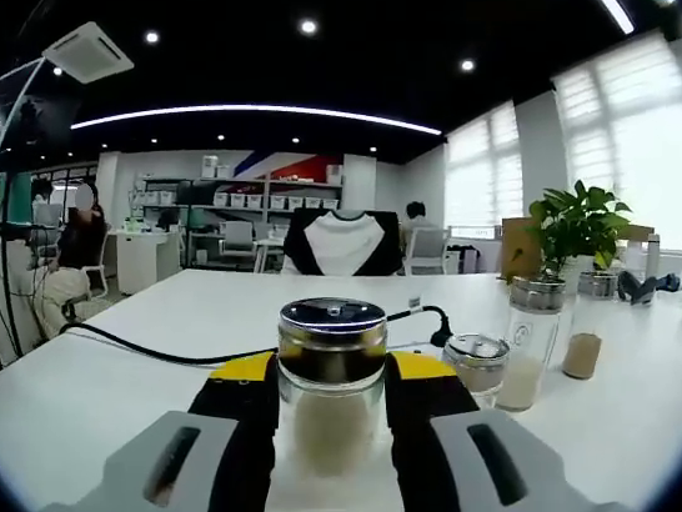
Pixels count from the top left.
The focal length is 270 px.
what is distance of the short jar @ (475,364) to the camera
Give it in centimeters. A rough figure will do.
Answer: 13 centimeters.
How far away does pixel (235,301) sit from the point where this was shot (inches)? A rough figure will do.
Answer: 20 inches.
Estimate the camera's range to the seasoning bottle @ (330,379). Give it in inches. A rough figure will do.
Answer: 4 inches.
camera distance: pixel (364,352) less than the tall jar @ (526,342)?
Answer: Yes.
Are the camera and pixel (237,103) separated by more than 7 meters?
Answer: No.
